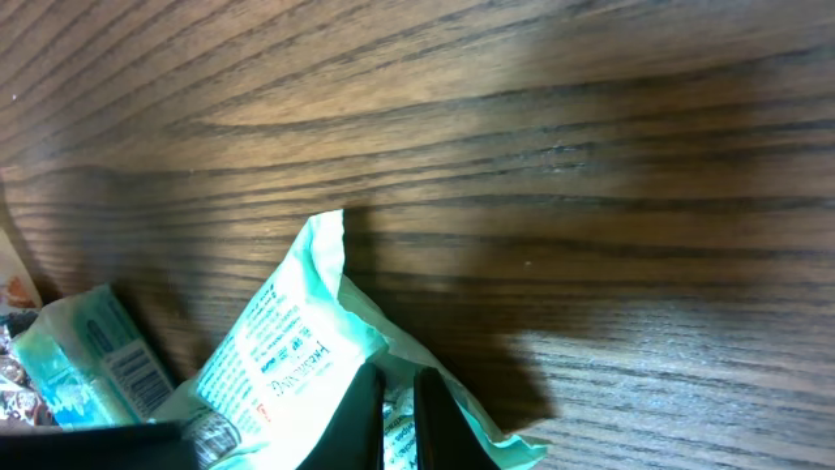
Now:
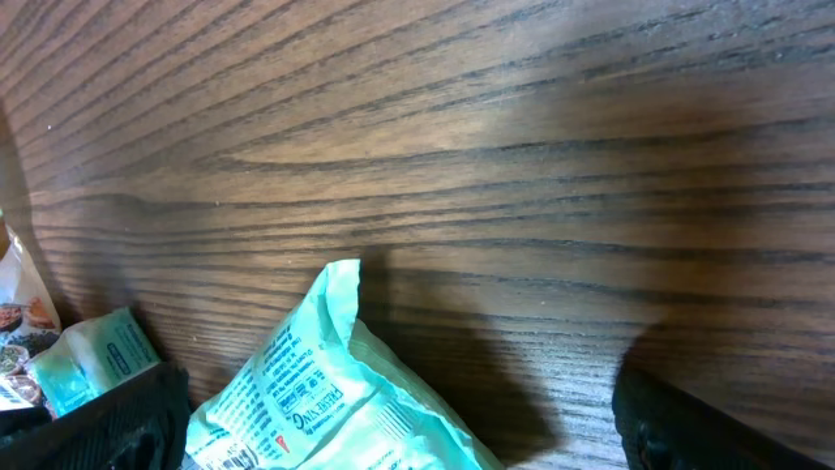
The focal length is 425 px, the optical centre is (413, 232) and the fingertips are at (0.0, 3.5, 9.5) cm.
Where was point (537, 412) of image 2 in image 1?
[524, 376]
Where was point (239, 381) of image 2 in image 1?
[221, 351]
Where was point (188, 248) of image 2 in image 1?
[165, 220]
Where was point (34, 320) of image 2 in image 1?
[13, 300]
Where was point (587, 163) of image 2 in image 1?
[573, 110]
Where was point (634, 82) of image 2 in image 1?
[623, 17]
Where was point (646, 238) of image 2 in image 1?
[634, 189]
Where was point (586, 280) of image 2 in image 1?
[572, 236]
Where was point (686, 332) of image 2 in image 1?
[676, 288]
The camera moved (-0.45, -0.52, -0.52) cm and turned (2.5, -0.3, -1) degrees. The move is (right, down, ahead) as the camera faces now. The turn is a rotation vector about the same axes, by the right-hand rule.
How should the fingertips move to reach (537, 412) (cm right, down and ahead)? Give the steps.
Same point in image 1: (524, 376)
Lens distortion: small
With the camera's turn undone = (524, 376) rotated by (-2.5, 0.3, 1) degrees = (525, 399)
Parallax in y = 399 - 412 = -13 px
Pixels from centre = 399 - 232 = 167 px
Depth = (focal length * move down - pixels from centre * move ahead) / parallax = (425 * (-0.52) - 167 * (-0.52)) / (-13) = (-221 - (-86.84)) / (-13) = -134.16 / (-13) = 10.3 cm
Right of the camera = (x - centre x) * depth / focal length = (537 - 413) * 10.3 / 425 = 3.0 cm
Down from the camera = (y - centre y) * depth / focal length = (412 - 232) * 10.3 / 425 = 4.4 cm
From the fingertips = (right, down, depth) - fingertips = (3.0, 4.4, 10.3) - (0.0, 3.5, 9.5) = (3.0, 0.9, 0.8) cm
Between the fingers? maybe
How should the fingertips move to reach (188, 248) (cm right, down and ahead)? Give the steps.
Same point in image 1: (165, 220)
Lens distortion: small
With the camera's turn undone = (165, 220) rotated by (-2.5, 0.3, 1) degrees = (168, 234)
Parallax in x = 168 - 188 = -20 px
Pixels from centre = 168 - 413 = -245 px
Depth = (focal length * move right - pixels from centre * move ahead) / parallax = (425 * (-0.45) - (-245) * (-0.52)) / (-20) = (-191.25 - 127.4) / (-20) = -318.65 / (-20) = 15.9 cm
Right of the camera = (x - centre x) * depth / focal length = (188 - 413) * 15.9 / 425 = -8.4 cm
Down from the camera = (y - centre y) * depth / focal length = (248 - 232) * 15.9 / 425 = 0.6 cm
From the fingertips = (right, down, depth) - fingertips = (-8.4, 0.6, 15.9) - (0.0, 3.5, 9.5) = (-8.4, -2.9, 6.4) cm
Between the fingers? no
